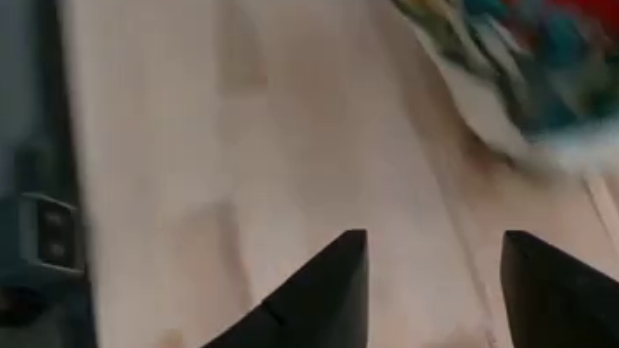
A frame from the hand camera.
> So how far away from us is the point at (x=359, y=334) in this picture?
~9.0 cm
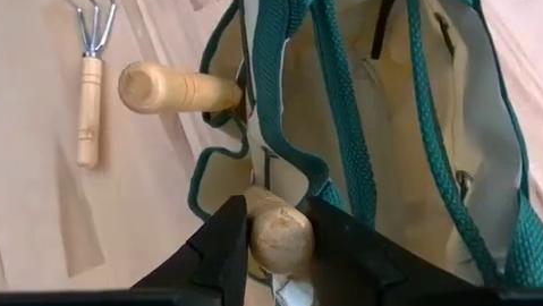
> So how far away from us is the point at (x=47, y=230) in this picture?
~28.4 cm
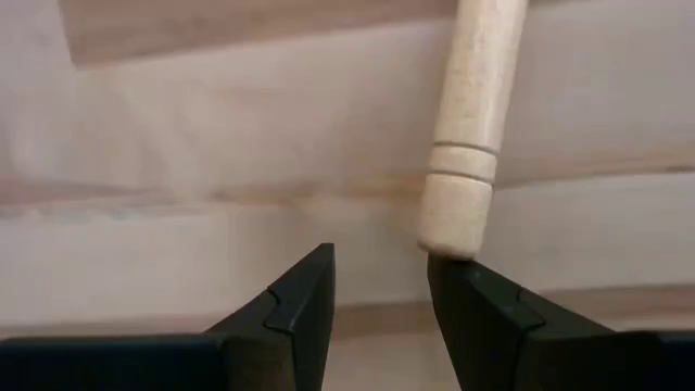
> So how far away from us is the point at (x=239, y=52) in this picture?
~11.3 cm
